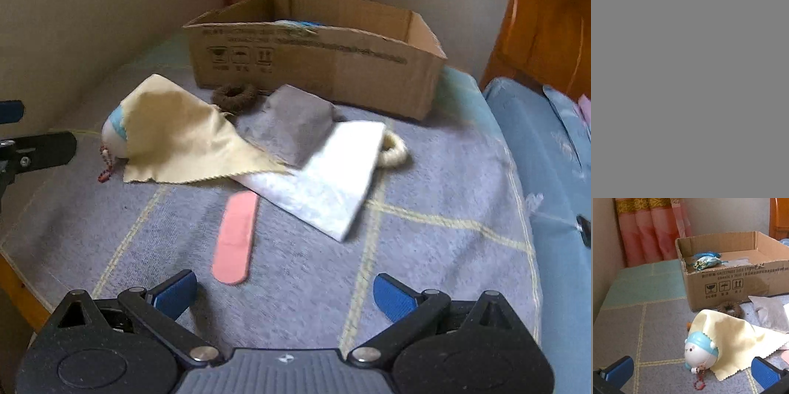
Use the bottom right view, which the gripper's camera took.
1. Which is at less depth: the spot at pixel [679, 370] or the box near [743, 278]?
Closer: the spot at pixel [679, 370]
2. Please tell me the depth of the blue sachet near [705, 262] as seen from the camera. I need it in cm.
Depth: 41.8 cm.
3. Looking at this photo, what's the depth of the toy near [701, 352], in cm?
Depth: 20.0 cm.
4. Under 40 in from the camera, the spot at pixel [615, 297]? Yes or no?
Yes
